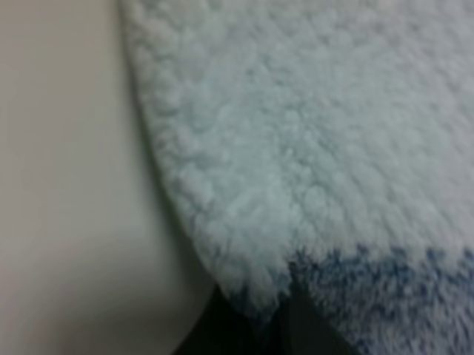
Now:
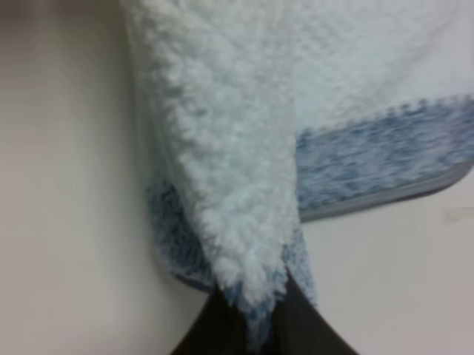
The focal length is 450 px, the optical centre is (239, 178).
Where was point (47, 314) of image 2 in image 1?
out of view
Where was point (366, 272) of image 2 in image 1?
out of view
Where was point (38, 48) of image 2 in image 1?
out of view
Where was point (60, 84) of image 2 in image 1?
out of view
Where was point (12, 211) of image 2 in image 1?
out of view
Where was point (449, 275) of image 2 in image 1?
out of view
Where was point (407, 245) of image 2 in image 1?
out of view
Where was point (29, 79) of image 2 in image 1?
out of view
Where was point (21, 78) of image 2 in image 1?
out of view
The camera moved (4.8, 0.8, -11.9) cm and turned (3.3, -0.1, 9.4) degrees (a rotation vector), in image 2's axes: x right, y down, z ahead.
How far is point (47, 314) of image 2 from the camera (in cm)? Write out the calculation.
Same point in image 1: out of view, so can't triangulate
Depth ~ 23.8 cm
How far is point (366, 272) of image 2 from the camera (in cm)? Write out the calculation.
Same point in image 1: out of view, so can't triangulate
Depth ~ 26.6 cm
